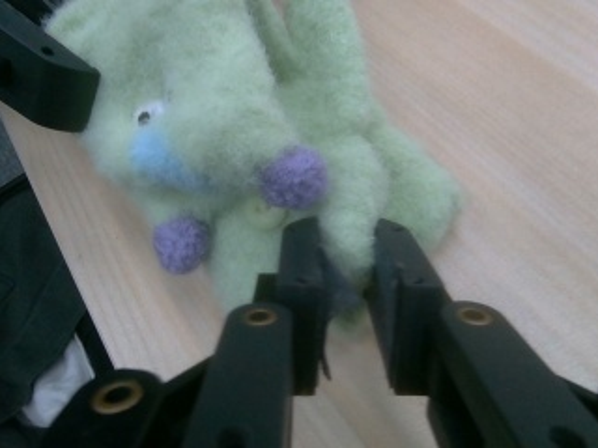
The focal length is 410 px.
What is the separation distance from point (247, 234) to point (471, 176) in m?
0.084

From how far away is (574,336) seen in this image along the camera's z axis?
11.2 centimetres

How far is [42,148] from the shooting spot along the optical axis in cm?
17.9

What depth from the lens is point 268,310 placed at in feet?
0.225

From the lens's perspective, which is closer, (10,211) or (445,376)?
(445,376)

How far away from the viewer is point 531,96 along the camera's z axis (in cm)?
14.6

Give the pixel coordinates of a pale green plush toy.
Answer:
[283,140]

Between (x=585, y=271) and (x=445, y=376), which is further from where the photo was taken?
(x=585, y=271)

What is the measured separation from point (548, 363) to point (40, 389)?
0.842 ft

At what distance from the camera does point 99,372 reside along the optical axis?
9.29 inches

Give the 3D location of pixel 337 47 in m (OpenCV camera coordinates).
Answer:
(0.011, -0.049, 0.112)

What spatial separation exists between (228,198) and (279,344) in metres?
0.052

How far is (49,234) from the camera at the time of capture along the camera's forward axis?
0.291 metres

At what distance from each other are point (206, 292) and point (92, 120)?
6.3 centimetres

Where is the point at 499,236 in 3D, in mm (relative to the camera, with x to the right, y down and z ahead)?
(64, 4, 128)

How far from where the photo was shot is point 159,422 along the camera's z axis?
54 millimetres

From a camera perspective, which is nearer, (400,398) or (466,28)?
(400,398)

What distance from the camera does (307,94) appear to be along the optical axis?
121 millimetres
